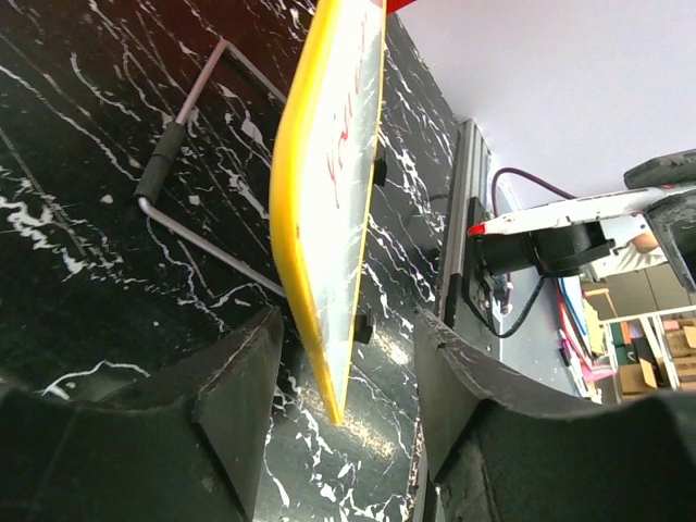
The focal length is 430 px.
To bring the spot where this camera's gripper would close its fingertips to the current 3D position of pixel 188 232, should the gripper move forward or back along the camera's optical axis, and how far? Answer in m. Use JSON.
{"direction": "forward", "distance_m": 0.075}

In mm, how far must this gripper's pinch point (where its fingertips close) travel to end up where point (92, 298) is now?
115

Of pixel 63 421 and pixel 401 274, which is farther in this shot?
pixel 401 274

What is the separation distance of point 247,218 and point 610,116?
72.1 cm

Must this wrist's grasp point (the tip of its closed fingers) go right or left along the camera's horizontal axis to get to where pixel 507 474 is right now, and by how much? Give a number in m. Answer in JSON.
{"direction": "right", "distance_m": 0.023}

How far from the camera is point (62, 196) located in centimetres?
18.4

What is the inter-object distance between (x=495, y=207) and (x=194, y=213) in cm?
59.8

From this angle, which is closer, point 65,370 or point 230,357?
point 230,357

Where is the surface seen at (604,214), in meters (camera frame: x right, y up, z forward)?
(0.100, 0.020, 0.165)

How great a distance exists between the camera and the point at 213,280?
23.6cm

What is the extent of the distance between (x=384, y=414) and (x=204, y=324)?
0.169 m

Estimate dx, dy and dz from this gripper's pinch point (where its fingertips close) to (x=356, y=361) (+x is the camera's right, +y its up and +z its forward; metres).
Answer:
(0.007, -0.053, 0.168)

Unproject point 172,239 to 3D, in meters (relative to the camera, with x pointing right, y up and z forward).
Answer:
(-0.093, 0.013, 0.222)

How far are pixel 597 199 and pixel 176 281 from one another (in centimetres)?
19.6

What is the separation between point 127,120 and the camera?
219 millimetres

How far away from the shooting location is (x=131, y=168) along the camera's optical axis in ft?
0.700

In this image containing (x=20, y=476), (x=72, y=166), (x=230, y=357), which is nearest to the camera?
(x=20, y=476)

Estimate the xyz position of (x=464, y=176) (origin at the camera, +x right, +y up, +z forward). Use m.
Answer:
(0.172, 0.132, 0.633)

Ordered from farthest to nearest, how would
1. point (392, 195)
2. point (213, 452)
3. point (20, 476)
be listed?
point (392, 195) > point (213, 452) > point (20, 476)

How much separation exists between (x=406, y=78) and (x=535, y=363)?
1.558 ft

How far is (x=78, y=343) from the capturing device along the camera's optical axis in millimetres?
174

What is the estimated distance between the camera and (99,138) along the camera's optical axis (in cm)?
20.4

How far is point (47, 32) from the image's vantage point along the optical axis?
19.7 centimetres

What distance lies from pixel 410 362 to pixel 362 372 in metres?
0.075

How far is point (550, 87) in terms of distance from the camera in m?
0.691

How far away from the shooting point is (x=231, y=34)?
0.302 meters

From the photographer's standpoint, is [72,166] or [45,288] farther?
[72,166]
